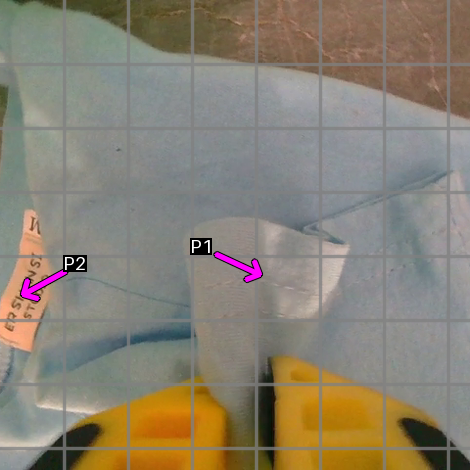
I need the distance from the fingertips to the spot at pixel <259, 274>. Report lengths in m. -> Something like 0.027 meters.
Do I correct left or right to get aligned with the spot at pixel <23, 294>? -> Left, that's it.
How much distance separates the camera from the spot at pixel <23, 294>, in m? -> 0.131 meters or so.
